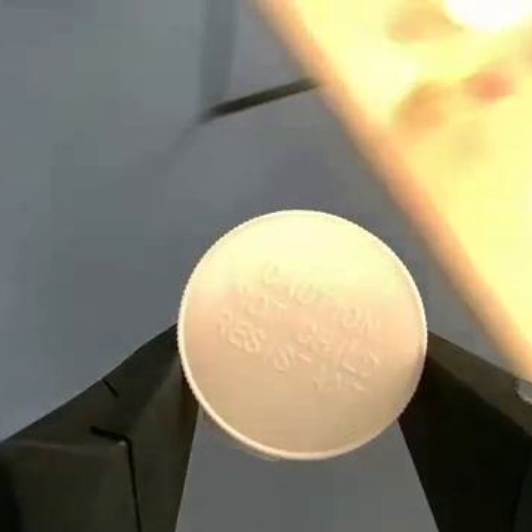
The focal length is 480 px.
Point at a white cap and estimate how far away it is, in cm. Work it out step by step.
Location: (303, 325)
Edge pixels: (178, 335), (426, 335)
Apparent span = 426 - 178 = 248 px
Real span ≈ 4.4 cm
Distance = focal length · real span / apparent span = 480 · 4.4 / 248 = 8.5 cm
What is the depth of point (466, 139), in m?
0.238
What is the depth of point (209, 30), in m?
0.442
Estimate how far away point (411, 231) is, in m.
0.385
